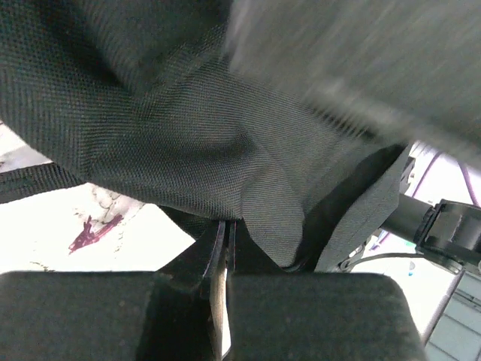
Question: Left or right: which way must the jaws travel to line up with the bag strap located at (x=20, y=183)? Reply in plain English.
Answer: The answer is left.

